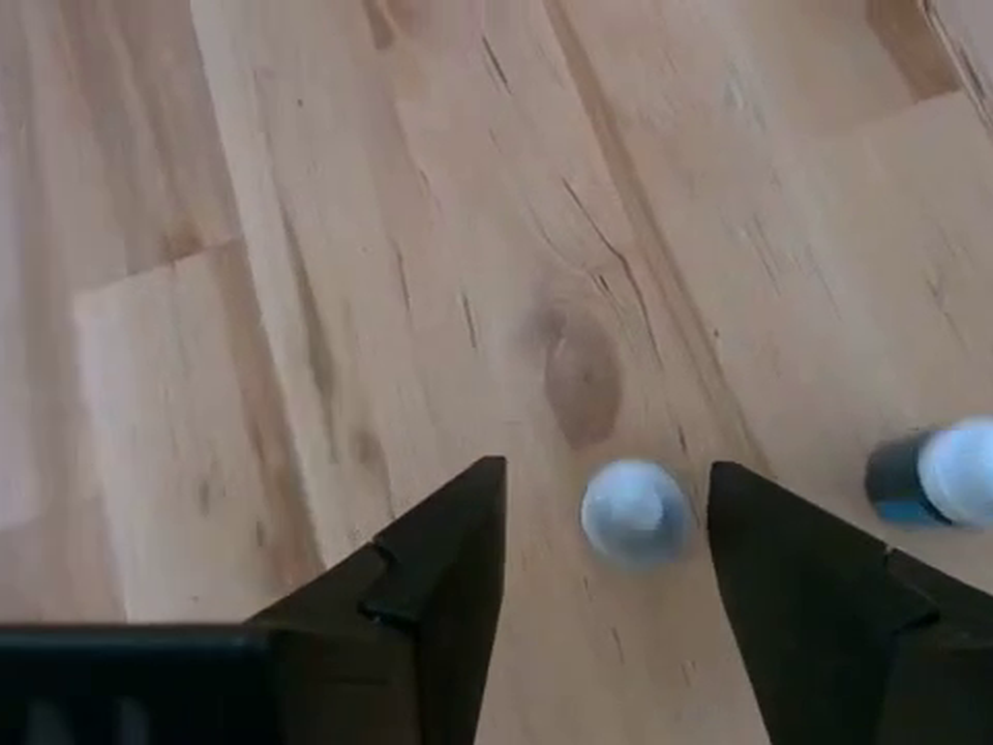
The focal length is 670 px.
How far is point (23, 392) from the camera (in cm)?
15.2
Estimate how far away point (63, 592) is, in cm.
14.1
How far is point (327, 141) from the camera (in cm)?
16.3
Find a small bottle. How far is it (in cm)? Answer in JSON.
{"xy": [989, 472], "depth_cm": 10.0}
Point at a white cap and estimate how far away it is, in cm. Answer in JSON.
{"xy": [634, 503], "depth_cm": 9.6}
